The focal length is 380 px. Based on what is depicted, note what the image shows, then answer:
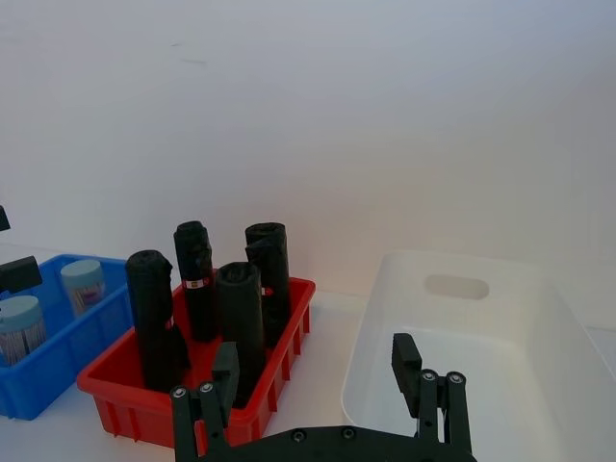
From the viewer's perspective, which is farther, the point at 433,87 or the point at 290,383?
the point at 433,87

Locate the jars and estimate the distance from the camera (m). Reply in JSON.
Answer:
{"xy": [19, 328], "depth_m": 0.438}

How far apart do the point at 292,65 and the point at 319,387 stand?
41.1 centimetres

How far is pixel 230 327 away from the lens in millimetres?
346

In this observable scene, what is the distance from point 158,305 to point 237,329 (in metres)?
0.089

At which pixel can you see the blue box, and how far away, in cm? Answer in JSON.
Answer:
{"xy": [58, 370], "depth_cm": 41.1}

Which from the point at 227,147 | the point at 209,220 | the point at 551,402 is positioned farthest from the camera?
the point at 209,220

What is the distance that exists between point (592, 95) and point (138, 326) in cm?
55.8

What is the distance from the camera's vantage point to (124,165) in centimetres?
64.4

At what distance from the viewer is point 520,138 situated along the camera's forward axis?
0.464 meters

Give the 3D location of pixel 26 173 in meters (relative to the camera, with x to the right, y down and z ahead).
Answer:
(-0.530, -0.109, 0.711)

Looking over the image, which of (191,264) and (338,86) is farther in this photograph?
(338,86)

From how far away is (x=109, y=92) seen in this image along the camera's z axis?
602 mm

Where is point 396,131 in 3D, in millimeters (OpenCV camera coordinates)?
(119, -133, 503)

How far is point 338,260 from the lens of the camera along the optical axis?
60.0 cm

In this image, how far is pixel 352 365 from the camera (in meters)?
0.305

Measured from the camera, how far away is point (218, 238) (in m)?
0.649

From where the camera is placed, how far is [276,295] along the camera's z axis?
0.456 meters

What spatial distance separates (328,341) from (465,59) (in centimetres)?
39.2
